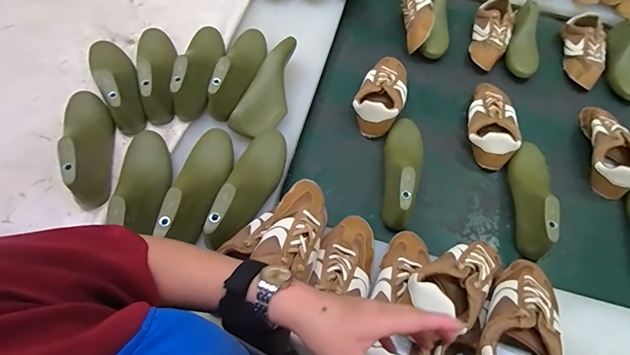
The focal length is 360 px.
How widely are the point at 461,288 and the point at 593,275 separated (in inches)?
12.79

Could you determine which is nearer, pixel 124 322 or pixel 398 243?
pixel 124 322

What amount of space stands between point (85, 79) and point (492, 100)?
0.915m

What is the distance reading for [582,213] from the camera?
2.514 ft

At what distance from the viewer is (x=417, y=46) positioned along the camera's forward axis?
3.029 ft

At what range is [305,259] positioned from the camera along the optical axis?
1.748 feet

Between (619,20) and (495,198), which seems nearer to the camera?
(495,198)

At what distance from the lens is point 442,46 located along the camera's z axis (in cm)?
95.8

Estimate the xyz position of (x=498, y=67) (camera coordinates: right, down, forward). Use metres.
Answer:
(0.496, -0.296, 0.978)

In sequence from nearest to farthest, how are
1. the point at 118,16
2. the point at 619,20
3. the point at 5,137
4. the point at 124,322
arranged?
the point at 124,322, the point at 5,137, the point at 118,16, the point at 619,20

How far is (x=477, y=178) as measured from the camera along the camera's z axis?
0.791 m

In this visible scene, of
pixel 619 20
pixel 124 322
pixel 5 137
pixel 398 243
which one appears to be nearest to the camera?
pixel 124 322

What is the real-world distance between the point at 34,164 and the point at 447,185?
82.6cm

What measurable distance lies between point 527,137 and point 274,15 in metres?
0.688

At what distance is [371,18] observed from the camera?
3.234 feet

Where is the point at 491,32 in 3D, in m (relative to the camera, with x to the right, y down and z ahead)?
(0.463, -0.379, 0.952)

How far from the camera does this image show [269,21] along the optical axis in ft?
3.038

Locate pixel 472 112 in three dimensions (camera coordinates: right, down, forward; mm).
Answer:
(366, -152, 843)

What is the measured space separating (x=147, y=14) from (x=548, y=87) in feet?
3.451

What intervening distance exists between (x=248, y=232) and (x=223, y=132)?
0.229 m

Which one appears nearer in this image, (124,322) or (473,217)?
(124,322)

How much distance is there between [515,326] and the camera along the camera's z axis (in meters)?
0.482

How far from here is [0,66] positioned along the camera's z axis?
2.782ft
